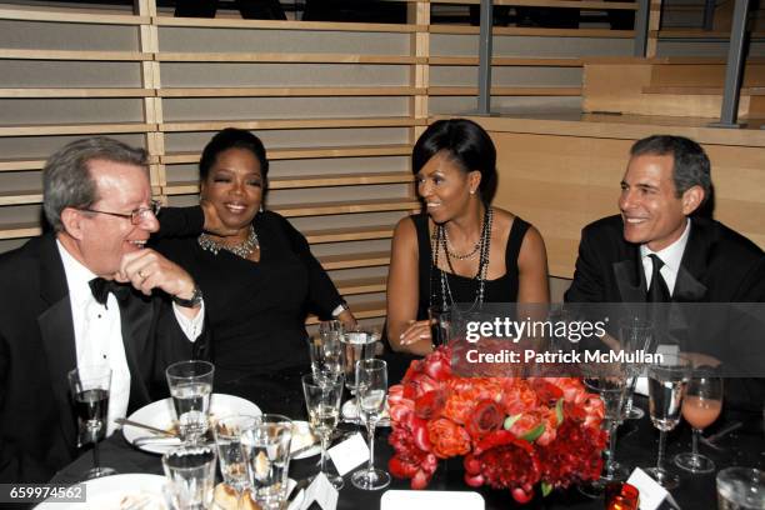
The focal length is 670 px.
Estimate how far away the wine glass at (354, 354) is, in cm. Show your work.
Edge pixels: (348, 331), (354, 395)
Actual size ≈ 16.1 cm
Size in pixels = √((354 − 348)² + (395 − 331)²) = 64 px
Depth = focal length × actual size / size in pixels = 670 × 16.1 / 64 = 168.5 cm
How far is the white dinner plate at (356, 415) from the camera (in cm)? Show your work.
Edge pixels: (340, 412), (389, 415)
Actual size ≈ 12.5 cm
Size in pixels = √((389 − 340)² + (415 − 412)²) = 49 px
Depth = focal length × actual size / size in pixels = 670 × 12.5 / 49 = 170.9 cm
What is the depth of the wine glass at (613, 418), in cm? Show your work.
Edge pixels: (606, 363), (599, 496)
Actual size ≈ 29.2 cm
Size in pixels = √((606 − 599)² + (496 − 363)²) = 133 px
Depth = focal length × actual size / size in pixels = 670 × 29.2 / 133 = 147.1 cm
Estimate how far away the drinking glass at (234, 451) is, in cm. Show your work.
Edge pixels: (246, 415), (236, 493)
Actual size ≈ 14.9 cm
Size in pixels = √((246 − 236)² + (493 − 415)²) = 79 px
Depth = focal length × actual size / size in pixels = 670 × 14.9 / 79 = 126.4 cm
